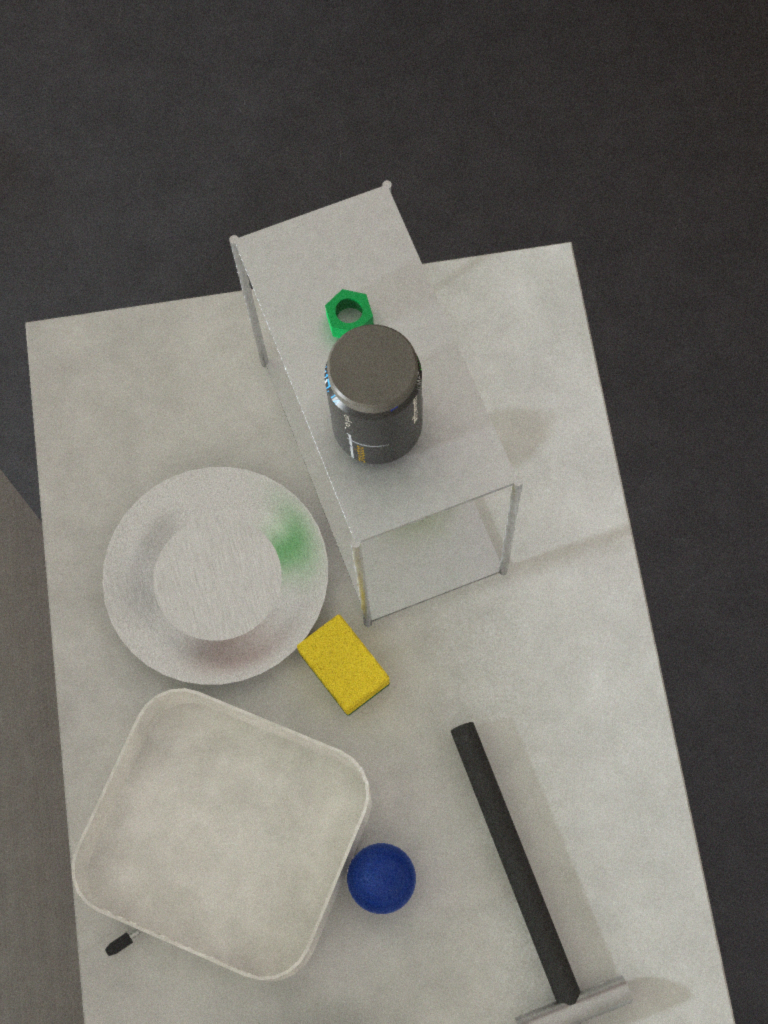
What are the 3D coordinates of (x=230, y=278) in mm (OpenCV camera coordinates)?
(-253, -384, 2553)

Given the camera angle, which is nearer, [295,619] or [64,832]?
[295,619]

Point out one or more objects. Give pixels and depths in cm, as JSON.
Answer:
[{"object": "hammer", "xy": [533, 901], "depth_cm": 149.3}, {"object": "plug", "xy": [121, 943], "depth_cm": 150.4}]

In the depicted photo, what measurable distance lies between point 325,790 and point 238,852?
0.344 feet

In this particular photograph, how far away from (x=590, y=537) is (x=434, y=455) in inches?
13.01

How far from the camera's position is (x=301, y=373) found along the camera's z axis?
1388 mm

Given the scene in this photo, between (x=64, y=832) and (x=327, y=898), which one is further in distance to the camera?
(x=64, y=832)

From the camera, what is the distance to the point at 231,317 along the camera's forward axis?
1.722 metres

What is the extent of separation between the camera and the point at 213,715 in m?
1.580

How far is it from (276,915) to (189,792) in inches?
5.90

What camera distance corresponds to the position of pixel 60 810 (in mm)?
2211

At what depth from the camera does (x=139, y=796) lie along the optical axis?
1.557 metres

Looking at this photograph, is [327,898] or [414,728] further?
[414,728]

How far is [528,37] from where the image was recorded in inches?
105.54

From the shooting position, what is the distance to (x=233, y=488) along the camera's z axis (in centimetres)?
164.4

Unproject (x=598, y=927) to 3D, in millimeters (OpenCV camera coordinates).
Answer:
(209, 404, 1508)

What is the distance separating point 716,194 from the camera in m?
2.576

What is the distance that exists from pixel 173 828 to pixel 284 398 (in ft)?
1.545
